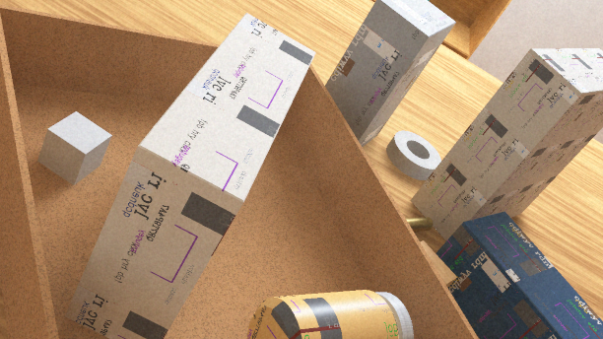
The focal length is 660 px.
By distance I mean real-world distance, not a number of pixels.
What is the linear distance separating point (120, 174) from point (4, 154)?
113 millimetres

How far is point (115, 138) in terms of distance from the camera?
1.888 ft

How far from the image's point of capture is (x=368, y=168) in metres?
0.592

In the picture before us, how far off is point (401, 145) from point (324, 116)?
0.487 feet

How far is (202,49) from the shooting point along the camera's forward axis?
24.20 inches

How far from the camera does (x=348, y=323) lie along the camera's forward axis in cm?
44.8

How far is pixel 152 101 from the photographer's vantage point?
63.5cm

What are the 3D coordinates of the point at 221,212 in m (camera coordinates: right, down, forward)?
(-0.043, 0.023, 0.357)

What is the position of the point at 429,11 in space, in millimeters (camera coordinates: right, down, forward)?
(133, -164, 680)

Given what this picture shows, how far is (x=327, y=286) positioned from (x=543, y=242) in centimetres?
35.5

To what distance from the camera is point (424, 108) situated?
907 millimetres

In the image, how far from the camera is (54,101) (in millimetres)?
574

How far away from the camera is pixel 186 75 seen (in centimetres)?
63.0

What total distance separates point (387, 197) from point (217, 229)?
0.784 ft

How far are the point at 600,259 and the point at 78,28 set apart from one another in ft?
2.197

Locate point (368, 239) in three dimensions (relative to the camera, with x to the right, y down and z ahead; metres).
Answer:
(0.060, 0.063, 0.587)

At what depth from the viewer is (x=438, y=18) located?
67.9 centimetres

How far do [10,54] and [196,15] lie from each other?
29.5 cm
